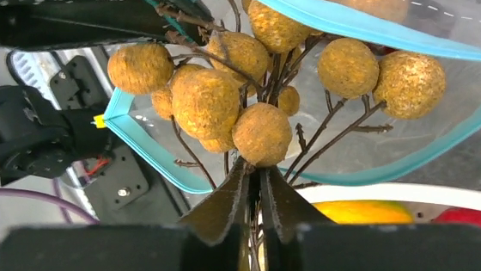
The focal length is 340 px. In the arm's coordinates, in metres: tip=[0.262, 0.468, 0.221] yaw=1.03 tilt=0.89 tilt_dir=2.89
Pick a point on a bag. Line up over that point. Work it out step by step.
Bag: at (480, 88)
Where the gripper would land: (323, 130)
Gap right in the picture ≈ 0.140 m
Gap up in the picture ≈ 0.039 m
Picture right, in the arm's axes = (cos(yaw), sin(yaw)) = (cos(1.03), sin(1.03)) = (0.515, 0.857)
Picture up, in the arm's axes = (-sin(yaw), cos(yaw)) = (-0.857, 0.515)
Move = gap right × picture right + gap up × picture up = 0.140 × (0.515, 0.857) + 0.039 × (-0.857, 0.515) = (0.039, 0.140) m
New position = tip + move = (0.262, 0.468) + (0.039, 0.140) = (0.301, 0.608) m
Length of the move = √(0.039² + 0.140²) = 0.145 m
Lined up to begin with (within 0.02 m)? 0.145 ≥ 0.02, so no
